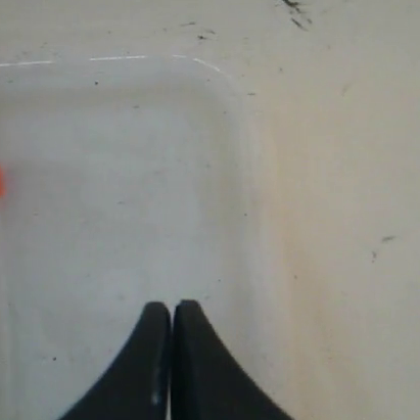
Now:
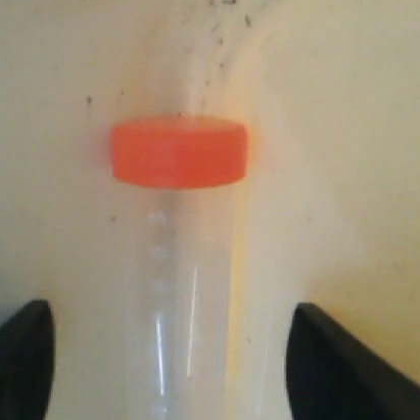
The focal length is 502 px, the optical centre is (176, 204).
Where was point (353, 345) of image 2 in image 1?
on the gripper
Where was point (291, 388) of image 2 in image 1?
on the gripper
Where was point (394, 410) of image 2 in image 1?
on the gripper
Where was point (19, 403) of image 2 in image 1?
on the gripper
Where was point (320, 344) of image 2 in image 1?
on the gripper
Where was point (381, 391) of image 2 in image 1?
on the gripper
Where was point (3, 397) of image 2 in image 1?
on the gripper
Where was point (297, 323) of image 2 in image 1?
on the gripper
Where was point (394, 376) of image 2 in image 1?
on the gripper
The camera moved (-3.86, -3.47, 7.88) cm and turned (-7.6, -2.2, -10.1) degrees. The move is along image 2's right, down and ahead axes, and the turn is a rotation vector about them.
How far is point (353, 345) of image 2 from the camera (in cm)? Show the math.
Match in image 1: it moves with the camera, so can't triangulate
Depth by eye ≈ 9.6 cm
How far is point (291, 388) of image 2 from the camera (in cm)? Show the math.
Match in image 1: it moves with the camera, so can't triangulate
Depth by eye ≈ 11.6 cm
